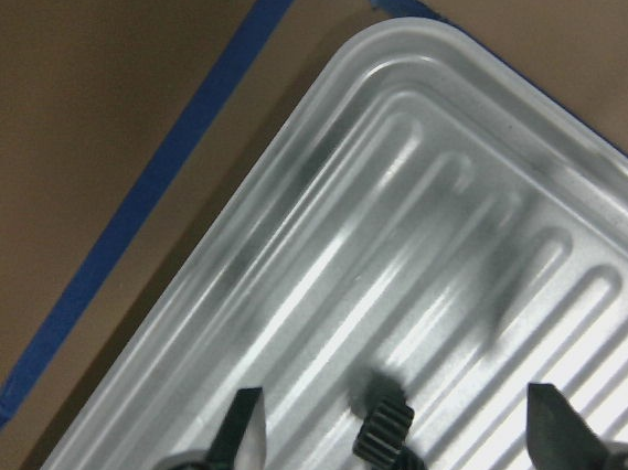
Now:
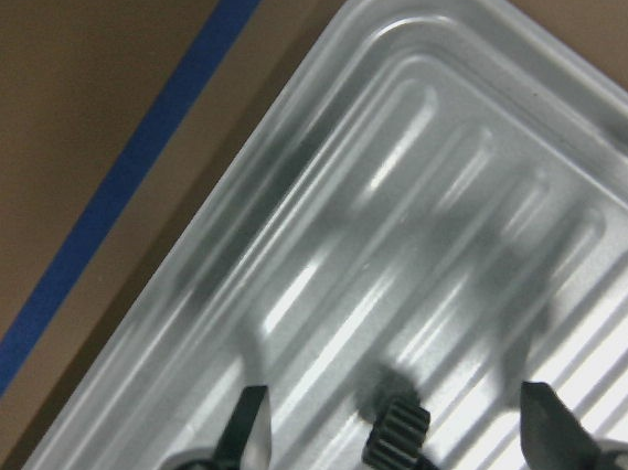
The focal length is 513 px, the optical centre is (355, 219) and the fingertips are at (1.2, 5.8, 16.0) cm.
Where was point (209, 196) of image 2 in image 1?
[223, 210]
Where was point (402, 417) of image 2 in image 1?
[389, 414]
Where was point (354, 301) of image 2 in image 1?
[348, 309]
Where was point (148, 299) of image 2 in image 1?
[165, 304]
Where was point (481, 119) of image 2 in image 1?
[462, 149]
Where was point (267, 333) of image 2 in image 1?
[270, 336]
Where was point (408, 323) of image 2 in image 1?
[396, 330]
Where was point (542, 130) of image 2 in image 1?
[516, 159]
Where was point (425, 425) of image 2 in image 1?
[409, 421]
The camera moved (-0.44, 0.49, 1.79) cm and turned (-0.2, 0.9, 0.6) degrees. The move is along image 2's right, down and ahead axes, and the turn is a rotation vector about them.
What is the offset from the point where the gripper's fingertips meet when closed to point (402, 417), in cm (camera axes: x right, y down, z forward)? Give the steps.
In image 1: (389, 414)
Lens distortion: small
Without the rotation = (389, 414) rotated by (0.2, -0.9, -0.6) degrees = (383, 411)
Parallax in x = 383 − 402 = -19 px
Pixels from centre = 383 − 355 = 28 px
Depth = (focal length × move right − pixels from centre × move ahead) / parallax = (513 × (-0.44) − 28 × 1.79) / (-19) = (-225.72 − 50.12) / (-19) = -275.84 / (-19) = 14.5 cm
Right of the camera = (x − centre x) × depth / focal length = (402 − 355) × 14.5 / 513 = 1.3 cm
Down from the camera = (y − centre y) × depth / focal length = (417 − 219) × 14.5 / 513 = 5.6 cm
From the fingertips = (right, down, depth) − fingertips = (1.3, 5.6, 14.5) − (1.2, 5.8, 16.0) = (0.1, -0.2, -1.5) cm
Between the fingers? yes
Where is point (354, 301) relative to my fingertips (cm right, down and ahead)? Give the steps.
In image 1: (348, 309)
Lens distortion: small
Without the rotation = (348, 309) rotated by (0.2, -0.9, -0.6) degrees = (341, 307)
Parallax in x = 341 − 354 = -13 px
Pixels from centre = 341 − 355 = -14 px
Depth = (focal length × move right − pixels from centre × move ahead) / parallax = (513 × (-0.44) − (-14) × 1.79) / (-13) = (-225.72 − (-25.06)) / (-13) = -200.66 / (-13) = 15.4 cm
Right of the camera = (x − centre x) × depth / focal length = (354 − 355) × 15.4 / 513 = 0.0 cm
Down from the camera = (y − centre y) × depth / focal length = (301 − 219) × 15.4 / 513 = 2.5 cm
From the fingertips = (right, down, depth) − fingertips = (0.0, 2.5, 15.4) − (1.2, 5.8, 16.0) = (-1.2, -3.3, -0.6) cm
Between the fingers? no
